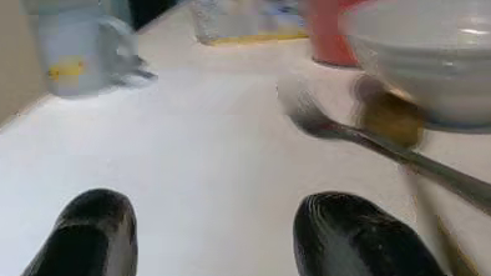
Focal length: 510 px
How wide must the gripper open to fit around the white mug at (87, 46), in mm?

Around 91 mm, I'd say.

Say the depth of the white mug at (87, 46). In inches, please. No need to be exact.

It's roughly 18 in from the lens.

